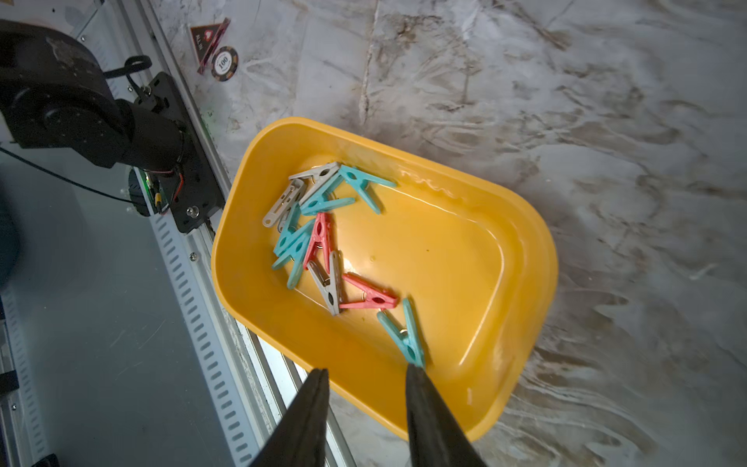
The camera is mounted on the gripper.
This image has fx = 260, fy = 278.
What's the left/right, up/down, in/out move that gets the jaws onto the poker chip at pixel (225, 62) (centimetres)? The poker chip at pixel (225, 62) is 18.0 cm to the left, 11.9 cm up and 31.2 cm forward.
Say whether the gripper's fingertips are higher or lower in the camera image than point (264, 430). The gripper's fingertips are higher in the camera image.
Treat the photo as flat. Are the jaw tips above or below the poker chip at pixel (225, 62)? The jaw tips appear below the poker chip at pixel (225, 62) in the photo.
